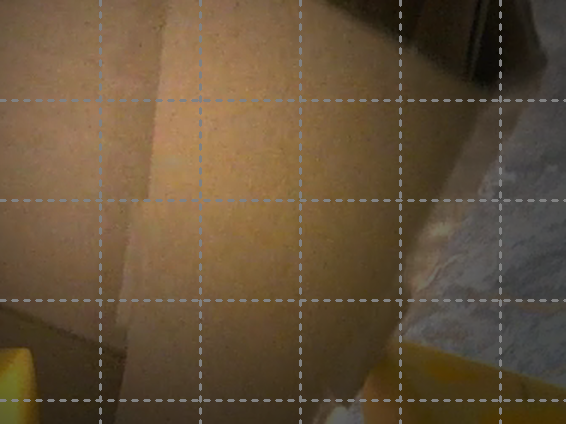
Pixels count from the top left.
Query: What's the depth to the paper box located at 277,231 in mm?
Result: roughly 82mm
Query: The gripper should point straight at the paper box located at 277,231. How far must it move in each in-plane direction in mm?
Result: 9mm right, 25mm up
